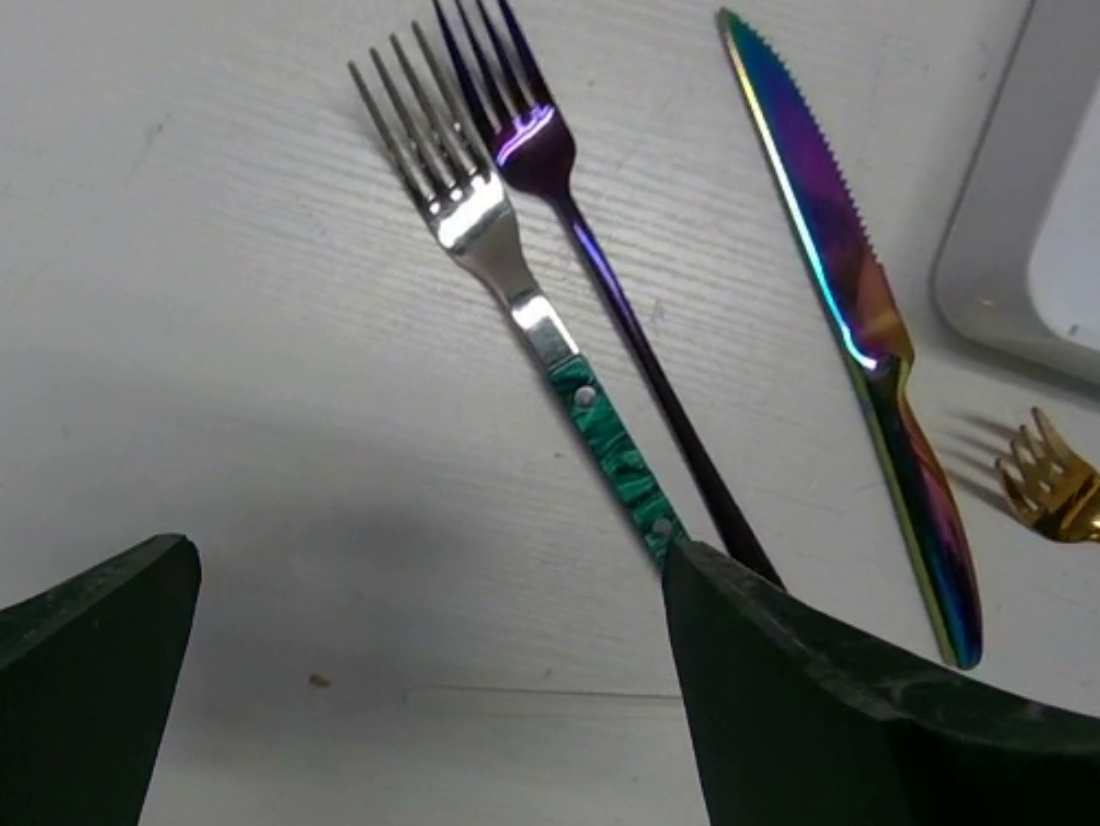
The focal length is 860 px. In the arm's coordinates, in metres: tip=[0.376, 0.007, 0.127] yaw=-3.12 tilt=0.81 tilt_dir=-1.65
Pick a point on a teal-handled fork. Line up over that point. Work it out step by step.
Teal-handled fork: pixel (452, 180)
Where the gripper would land: (403, 487)
Offset right in the image ≈ 0.014 m
Offset up in the image ≈ 0.089 m
Image right, in the arm's axes = (cos(yaw), sin(yaw)) = (cos(-3.12), sin(-3.12)) = (-1.000, -0.022)
Image up, in the arm's axes = (-sin(yaw), cos(yaw)) = (0.022, -1.000)
Move = offset right * image right + offset up * image up = 0.014 * (-1.000, -0.022) + 0.089 * (0.022, -1.000) = (-0.012, -0.089) m
Goal = tip + move = (0.376, 0.007) + (-0.012, -0.089) = (0.364, -0.082) m
Distance to move = sqrt((-0.012)^2 + (-0.089)^2) = 0.090 m
Lined up already (within 0.02 m)? 0.090 >= 0.02, so no
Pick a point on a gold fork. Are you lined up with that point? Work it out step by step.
Gold fork: pixel (1059, 496)
Where the gripper would land: (403, 487)
Offset right in the image ≈ 0.209 m
Offset up in the image ≈ -0.005 m
Image right, in the arm's axes = (cos(yaw), sin(yaw)) = (cos(-3.12), sin(-3.12)) = (-1.000, -0.022)
Image up, in the arm's axes = (-sin(yaw), cos(yaw)) = (0.022, -1.000)
Move = offset right * image right + offset up * image up = 0.209 * (-1.000, -0.022) + (-0.005) * (0.022, -1.000) = (-0.209, 0.000) m
Goal = tip + move = (0.376, 0.007) + (-0.209, 0.000) = (0.167, 0.007) m
Distance to move = sqrt((-0.209)^2 + 0.000^2) = 0.209 m
Lined up (within 0.02 m)? 0.209 >= 0.02, so no
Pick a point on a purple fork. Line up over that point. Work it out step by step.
Purple fork: pixel (513, 112)
Where the gripper would land: (403, 487)
Offset right in the image ≈ 0.031 m
Offset up in the image ≈ 0.108 m
Image right, in the arm's axes = (cos(yaw), sin(yaw)) = (cos(-3.12), sin(-3.12)) = (-1.000, -0.022)
Image up, in the arm's axes = (-sin(yaw), cos(yaw)) = (0.022, -1.000)
Move = offset right * image right + offset up * image up = 0.031 * (-1.000, -0.022) + 0.108 * (0.022, -1.000) = (-0.029, -0.109) m
Goal = tip + move = (0.376, 0.007) + (-0.029, -0.109) = (0.347, -0.102) m
Distance to move = sqrt((-0.029)^2 + (-0.109)^2) = 0.113 m
Lined up already (within 0.02 m)? 0.113 >= 0.02, so no
